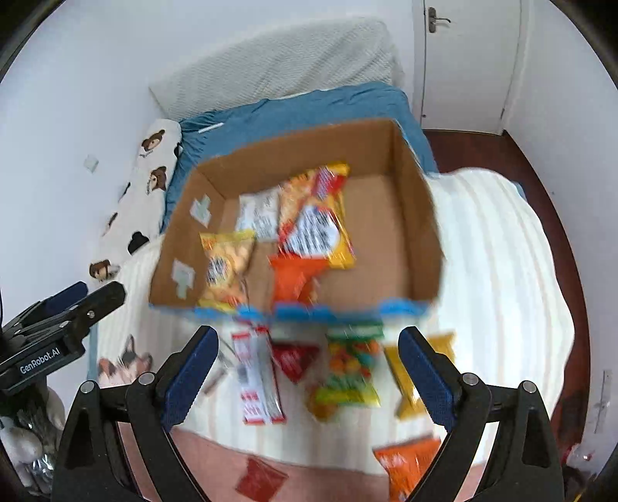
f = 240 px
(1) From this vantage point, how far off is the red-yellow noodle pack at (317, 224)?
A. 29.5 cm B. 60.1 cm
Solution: A
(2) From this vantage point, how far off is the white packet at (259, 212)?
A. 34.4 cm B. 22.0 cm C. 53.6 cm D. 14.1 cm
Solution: A
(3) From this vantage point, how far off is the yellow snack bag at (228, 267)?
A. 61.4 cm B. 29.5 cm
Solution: B
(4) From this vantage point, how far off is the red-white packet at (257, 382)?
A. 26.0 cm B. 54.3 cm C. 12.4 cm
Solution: A
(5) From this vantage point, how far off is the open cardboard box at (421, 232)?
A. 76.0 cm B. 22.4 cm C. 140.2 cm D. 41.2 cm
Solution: B
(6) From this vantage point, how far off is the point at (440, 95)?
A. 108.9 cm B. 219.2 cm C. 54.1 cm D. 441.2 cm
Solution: A
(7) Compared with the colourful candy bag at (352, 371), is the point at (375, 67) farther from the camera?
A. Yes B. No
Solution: A
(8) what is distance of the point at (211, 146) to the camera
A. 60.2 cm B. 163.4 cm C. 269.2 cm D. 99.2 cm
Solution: D
